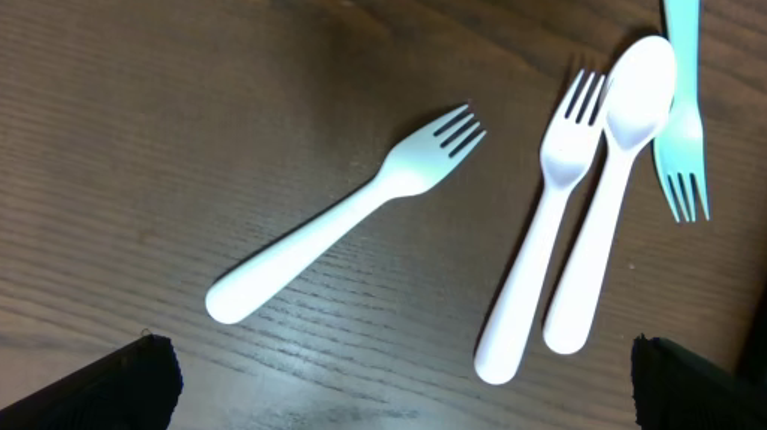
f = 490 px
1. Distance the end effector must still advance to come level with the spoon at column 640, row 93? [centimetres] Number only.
15.8
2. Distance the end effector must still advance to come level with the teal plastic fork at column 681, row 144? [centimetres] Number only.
15.5
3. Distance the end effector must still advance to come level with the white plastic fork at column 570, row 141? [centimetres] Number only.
15.3
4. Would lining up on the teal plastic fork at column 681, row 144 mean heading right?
yes
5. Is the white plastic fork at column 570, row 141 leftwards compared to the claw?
no
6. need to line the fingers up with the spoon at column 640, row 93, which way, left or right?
right
